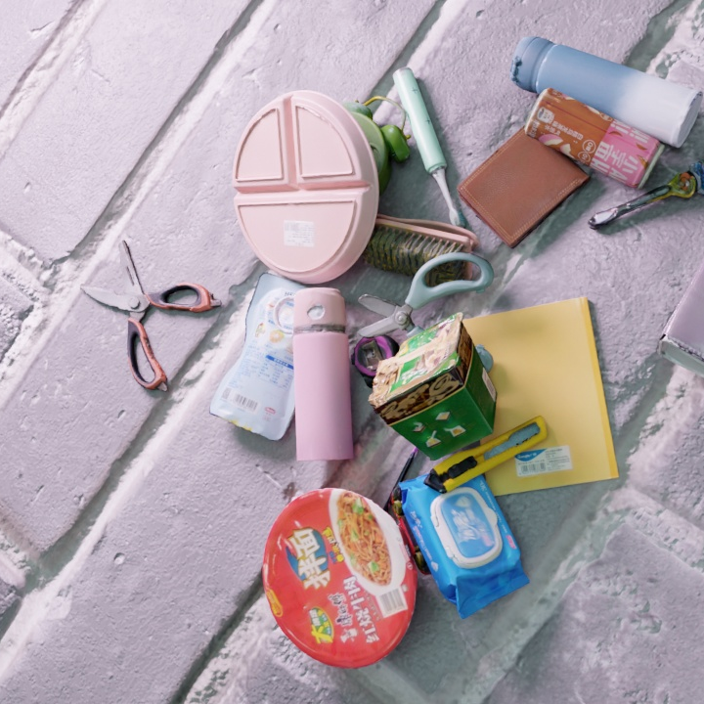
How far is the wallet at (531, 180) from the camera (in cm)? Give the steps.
Edge pixels: (481, 220), (556, 150)
True size parallel to the image plane ≈ 12.0 cm
Apparent size = √((556 − 481)² + (220 − 150)²) = 103 px
Focal length ≈ 900 px
Distance from the camera = focal length × true size / apparent size = 900 × 12.0 / 103 = 104.9 cm
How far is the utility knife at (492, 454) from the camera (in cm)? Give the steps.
Edge pixels: (426, 485), (546, 425)
True size parallel to the image plane ≈ 14.3 cm
Apparent size = √((546 − 426)² + (485 − 425)²) = 134 px
Distance from the camera = focal length × true size / apparent size = 900 × 14.3 / 134 = 96.0 cm
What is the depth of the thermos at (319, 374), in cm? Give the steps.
Edge pixels: (318, 287), (325, 461)
True size parallel to the image plane ≈ 20.2 cm
Apparent size = √((325 − 318)² + (461 − 287)²) = 174 px
Distance from the camera = focal length × true size / apparent size = 900 × 20.2 / 174 = 104.5 cm
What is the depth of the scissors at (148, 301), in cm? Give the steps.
Edge pixels: (121, 242), (220, 306)
True size parallel to the image plane ≈ 15.4 cm
Apparent size = √((220 − 121)² + (306 − 242)²) = 118 px
Distance from the camera = focal length × true size / apparent size = 900 × 15.4 / 118 = 117.5 cm
